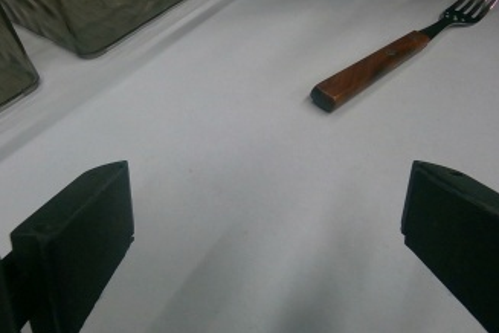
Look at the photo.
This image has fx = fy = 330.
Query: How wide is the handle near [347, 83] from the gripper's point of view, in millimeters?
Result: 15 mm
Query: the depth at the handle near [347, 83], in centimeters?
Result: 18.1 cm
